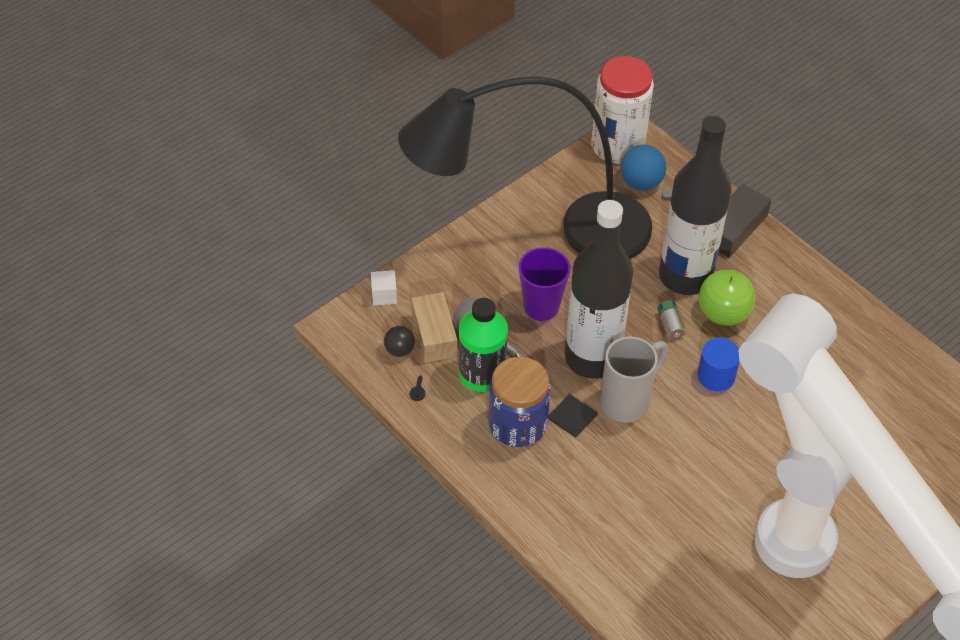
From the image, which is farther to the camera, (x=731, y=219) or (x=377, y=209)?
(x=377, y=209)

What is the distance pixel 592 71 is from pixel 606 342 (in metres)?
1.838

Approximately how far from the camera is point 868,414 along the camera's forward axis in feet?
5.708

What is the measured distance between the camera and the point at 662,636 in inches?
76.88

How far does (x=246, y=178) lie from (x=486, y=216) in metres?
1.396

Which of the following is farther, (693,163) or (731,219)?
(731,219)

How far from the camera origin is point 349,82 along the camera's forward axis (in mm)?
3810

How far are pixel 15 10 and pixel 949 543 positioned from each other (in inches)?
114.98

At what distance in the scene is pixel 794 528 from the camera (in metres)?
1.952

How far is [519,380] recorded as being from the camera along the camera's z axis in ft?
6.714

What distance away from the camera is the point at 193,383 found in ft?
10.802

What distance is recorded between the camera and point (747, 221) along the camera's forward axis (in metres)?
2.297

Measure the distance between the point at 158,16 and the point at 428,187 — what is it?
854 millimetres

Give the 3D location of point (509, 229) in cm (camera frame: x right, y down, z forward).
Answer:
(4.2, -12.9, 233.1)

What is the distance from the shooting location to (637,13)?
3.965 meters

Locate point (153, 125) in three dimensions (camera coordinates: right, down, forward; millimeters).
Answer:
(-744, -443, 3718)

